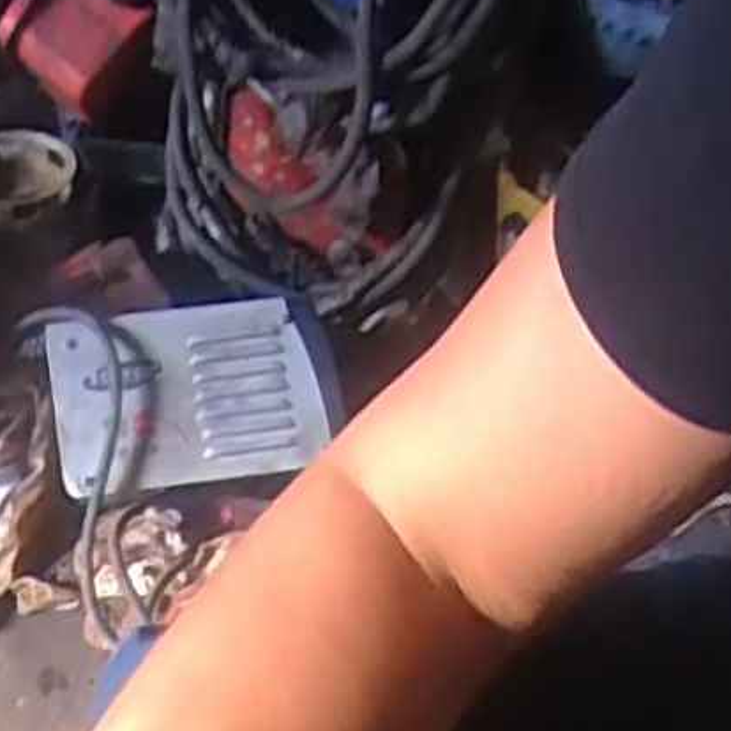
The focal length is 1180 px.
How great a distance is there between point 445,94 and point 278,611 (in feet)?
2.14

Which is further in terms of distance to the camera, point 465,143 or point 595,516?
point 465,143

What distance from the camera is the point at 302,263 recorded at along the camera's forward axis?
1061 millimetres

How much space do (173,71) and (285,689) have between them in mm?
815

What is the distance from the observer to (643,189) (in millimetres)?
250

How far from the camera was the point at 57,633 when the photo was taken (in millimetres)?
886

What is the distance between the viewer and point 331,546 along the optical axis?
0.32 metres

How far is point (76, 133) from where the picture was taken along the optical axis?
1119 mm

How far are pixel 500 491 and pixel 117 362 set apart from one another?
2.133 ft

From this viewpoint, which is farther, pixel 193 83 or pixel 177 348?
pixel 193 83

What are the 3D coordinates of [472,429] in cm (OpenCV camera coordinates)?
(2.7, 1.6, 29.9)

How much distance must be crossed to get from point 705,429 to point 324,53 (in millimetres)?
677

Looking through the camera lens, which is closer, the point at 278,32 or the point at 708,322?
the point at 708,322

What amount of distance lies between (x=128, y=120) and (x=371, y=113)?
27.0 centimetres

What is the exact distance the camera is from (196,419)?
2.992 ft

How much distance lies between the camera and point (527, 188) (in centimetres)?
100.7

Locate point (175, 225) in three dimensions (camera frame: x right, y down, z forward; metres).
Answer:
(-0.171, -0.125, 1.065)

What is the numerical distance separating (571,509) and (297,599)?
0.07m

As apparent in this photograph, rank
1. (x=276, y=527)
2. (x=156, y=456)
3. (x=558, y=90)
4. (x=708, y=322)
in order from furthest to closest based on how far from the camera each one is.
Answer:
(x=558, y=90), (x=156, y=456), (x=276, y=527), (x=708, y=322)

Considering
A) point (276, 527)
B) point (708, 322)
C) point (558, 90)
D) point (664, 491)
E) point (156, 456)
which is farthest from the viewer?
point (558, 90)

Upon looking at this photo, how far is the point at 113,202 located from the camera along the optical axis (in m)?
1.11

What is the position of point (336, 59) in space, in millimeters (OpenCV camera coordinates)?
(-23, -223, 890)

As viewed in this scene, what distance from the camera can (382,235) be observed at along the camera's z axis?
100.3cm
